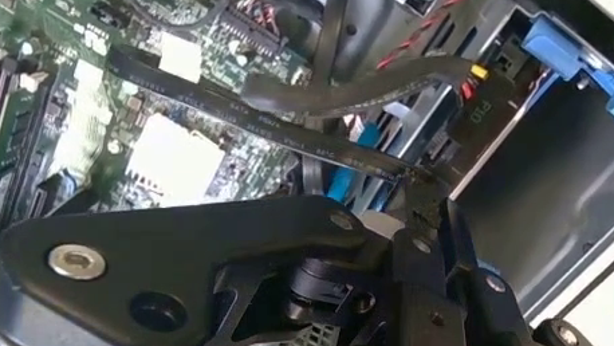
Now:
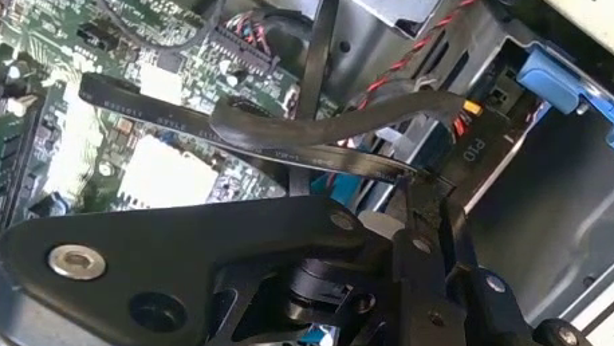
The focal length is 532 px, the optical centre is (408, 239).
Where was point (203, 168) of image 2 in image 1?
[211, 146]
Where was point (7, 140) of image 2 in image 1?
[19, 115]
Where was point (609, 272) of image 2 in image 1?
[607, 237]
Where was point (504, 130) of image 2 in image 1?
[510, 95]
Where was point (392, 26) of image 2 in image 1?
[402, 3]
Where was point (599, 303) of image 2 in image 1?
[597, 265]
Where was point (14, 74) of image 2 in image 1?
[26, 50]
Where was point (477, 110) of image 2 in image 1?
[484, 74]
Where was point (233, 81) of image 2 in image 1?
[243, 61]
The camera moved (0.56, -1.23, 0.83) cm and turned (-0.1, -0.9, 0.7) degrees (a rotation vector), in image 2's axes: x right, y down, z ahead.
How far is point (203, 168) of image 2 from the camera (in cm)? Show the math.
Same point in image 1: (211, 146)
Lens distortion: small
Corrected for the turn = (211, 146) rotated by (0.1, 0.9, -0.7) degrees = (219, 148)
Parallax in y = 148 - 168 = -20 px
Pixels from centre = 148 - 239 = -91 px
Depth = (focal length * move down - pixels from centre * move ahead) / parallax = (532 * (-1.23) - (-91) * 0.83) / (-20) = (-654.36 - (-75.53)) / (-20) = -578.83 / (-20) = 28.9 cm
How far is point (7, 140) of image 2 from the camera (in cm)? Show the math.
Same point in image 1: (19, 115)
Lens distortion: small
Corrected for the turn = (19, 115) rotated by (0.1, 0.9, -0.7) degrees = (30, 120)
Parallax in x = 30 - 7 = 23 px
Pixels from centre = 30 - 408 = -378 px
Depth = (focal length * move right - pixels from centre * move ahead) / parallax = (532 * 0.56 - (-378) * 0.83) / 23 = (297.92 - (-313.74)) / 23 = 611.66 / 23 = 26.6 cm
